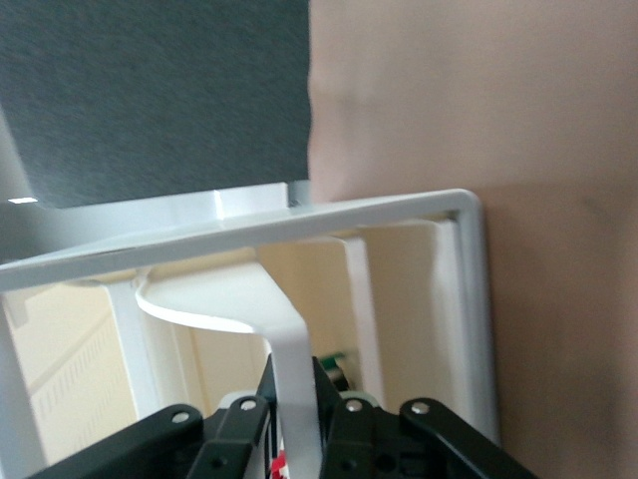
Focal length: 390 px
What's the depth of the spot at [478, 409] in this frame?
A. 0.272 m
B. 0.462 m
C. 0.785 m
D. 1.332 m
A
For the spot at [397, 401] and the spot at [223, 230], whose distance to the camera is larger?
A. the spot at [223, 230]
B. the spot at [397, 401]
B
Is it the case that the spot at [291, 228] lies farther from the camera than the spot at [411, 375]?
A. No
B. Yes
A
Measure the spot at [291, 228] to the spot at [223, 230], straight line.
A. 0.037 m
B. 0.018 m
A
From where this photo was taken, how far away is the spot at [341, 120]?
A. 2.084 m
B. 0.490 m
C. 1.010 m
D. 4.296 m
B
How much distance separates the camera from the spot at [316, 440]?
A. 0.048 m
B. 0.095 m
B
How far from the spot at [397, 401] is the spot at [411, 375]?
A. 0.029 m
B. 0.059 m
A
